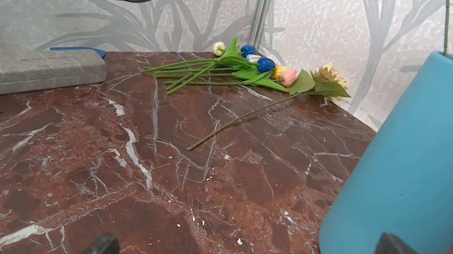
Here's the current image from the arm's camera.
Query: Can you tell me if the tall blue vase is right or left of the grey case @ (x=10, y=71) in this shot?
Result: Right
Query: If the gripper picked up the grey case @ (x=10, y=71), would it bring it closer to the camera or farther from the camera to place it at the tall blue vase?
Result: Closer
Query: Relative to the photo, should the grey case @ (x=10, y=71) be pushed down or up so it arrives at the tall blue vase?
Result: Down
